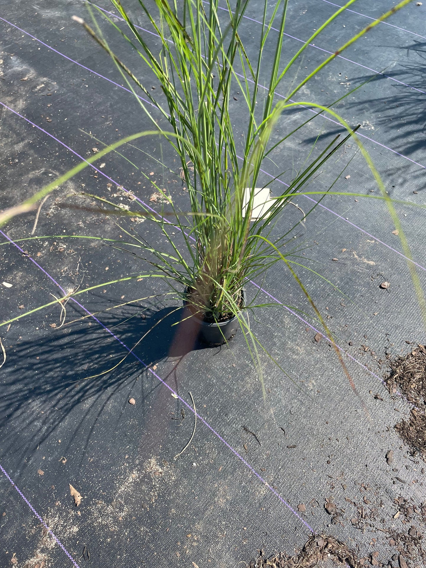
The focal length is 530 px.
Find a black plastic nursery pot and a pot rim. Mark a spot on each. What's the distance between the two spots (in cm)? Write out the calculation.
Black plastic nursery pot: at (217, 327), depth ≈ 120.9 cm
Pot rim: at (217, 322), depth ≈ 116.3 cm
Gap across the image ≈ 1.5 cm
Depth gap = 120.9 − 116.3 = 4.6 cm
Distance = √(gap across the image² + depth gap²) = √(1.5² + 4.6²) = 4.8 cm
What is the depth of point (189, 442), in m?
1.165
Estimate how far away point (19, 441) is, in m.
1.168
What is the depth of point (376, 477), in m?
1.121
